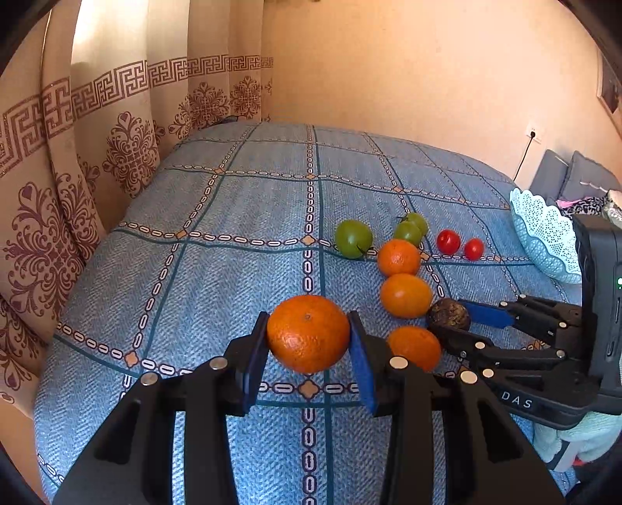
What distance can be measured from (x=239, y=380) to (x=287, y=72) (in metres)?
1.178

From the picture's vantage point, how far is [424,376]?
0.211ft

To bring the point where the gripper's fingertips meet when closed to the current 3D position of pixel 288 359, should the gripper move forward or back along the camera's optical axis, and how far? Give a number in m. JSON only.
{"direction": "back", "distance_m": 0.035}

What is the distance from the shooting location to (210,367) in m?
0.071

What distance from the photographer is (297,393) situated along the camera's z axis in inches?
5.27

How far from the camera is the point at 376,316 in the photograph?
0.593 ft

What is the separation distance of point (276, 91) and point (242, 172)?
2.968ft

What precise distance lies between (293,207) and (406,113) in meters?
1.058

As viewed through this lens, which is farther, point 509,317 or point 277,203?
point 277,203

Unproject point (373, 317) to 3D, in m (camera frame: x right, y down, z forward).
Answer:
(0.051, 0.048, 0.179)

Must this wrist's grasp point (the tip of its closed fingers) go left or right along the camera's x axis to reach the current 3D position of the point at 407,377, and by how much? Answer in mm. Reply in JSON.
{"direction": "right", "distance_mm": 32}

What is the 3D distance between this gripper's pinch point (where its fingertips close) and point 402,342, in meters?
0.066

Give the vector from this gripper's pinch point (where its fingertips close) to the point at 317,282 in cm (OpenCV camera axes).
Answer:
(0.8, -1.4, 6.1)

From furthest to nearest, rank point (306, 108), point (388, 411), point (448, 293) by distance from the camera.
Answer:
point (306, 108)
point (448, 293)
point (388, 411)

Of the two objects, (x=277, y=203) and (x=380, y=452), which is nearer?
(x=380, y=452)

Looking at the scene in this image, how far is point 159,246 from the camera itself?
0.202 m

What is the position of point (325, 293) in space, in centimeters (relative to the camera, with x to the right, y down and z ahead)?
(1.4, 2.9, 18.6)

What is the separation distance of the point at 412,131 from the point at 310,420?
1.261 m

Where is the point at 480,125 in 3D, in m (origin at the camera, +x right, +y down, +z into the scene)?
(0.929, -0.710, 0.892)

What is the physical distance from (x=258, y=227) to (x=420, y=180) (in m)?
0.282

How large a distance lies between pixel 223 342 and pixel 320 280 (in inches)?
3.53

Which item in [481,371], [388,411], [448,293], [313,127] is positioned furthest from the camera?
[313,127]

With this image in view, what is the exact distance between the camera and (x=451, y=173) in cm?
40.4

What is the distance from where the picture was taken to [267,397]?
0.427 feet

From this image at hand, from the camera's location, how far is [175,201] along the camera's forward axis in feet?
0.822

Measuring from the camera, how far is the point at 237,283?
187 millimetres
